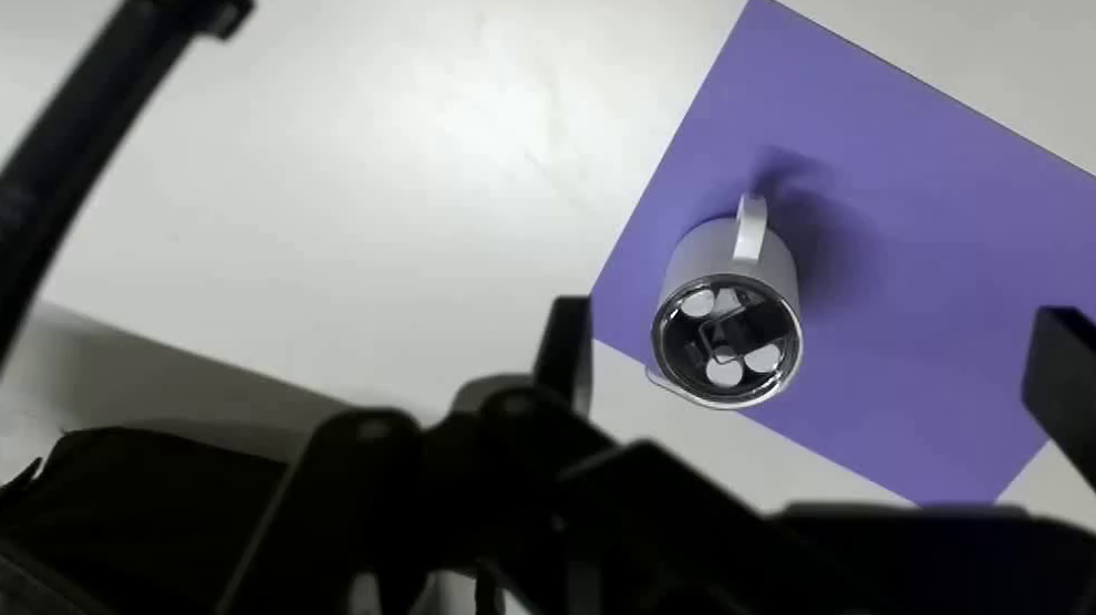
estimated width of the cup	7.5 centimetres
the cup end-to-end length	12.6 centimetres
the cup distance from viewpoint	46.1 centimetres
